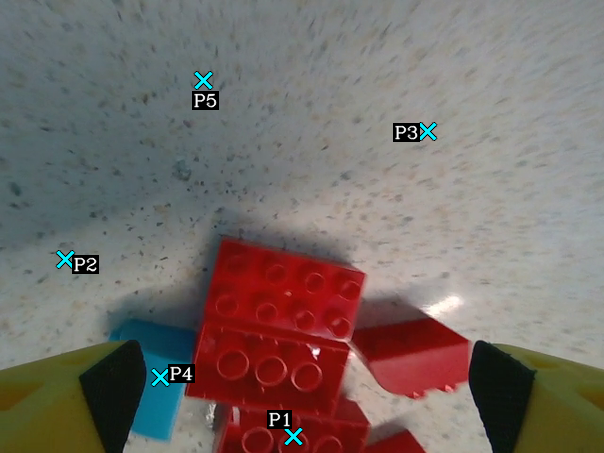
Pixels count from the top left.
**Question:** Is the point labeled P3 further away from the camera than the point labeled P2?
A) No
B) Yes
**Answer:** B)

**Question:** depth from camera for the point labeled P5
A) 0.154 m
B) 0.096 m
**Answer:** A)

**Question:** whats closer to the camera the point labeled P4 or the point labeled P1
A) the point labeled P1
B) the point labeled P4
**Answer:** B)

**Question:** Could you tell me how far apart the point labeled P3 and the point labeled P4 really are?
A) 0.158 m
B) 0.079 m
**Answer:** A)

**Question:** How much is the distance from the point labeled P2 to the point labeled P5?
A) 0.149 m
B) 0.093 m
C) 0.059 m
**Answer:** B)

